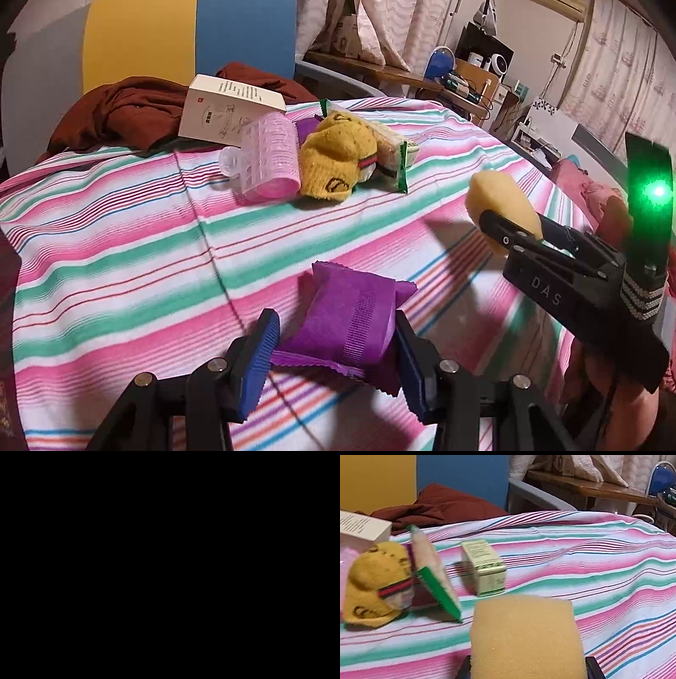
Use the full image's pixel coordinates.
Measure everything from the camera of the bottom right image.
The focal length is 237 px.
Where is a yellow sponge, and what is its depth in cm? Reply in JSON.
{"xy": [527, 661], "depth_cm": 10.6}
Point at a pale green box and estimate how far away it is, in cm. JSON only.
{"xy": [485, 569], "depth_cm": 22.2}
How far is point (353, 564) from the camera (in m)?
0.16
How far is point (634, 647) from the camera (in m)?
0.19
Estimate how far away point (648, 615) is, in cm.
23.3
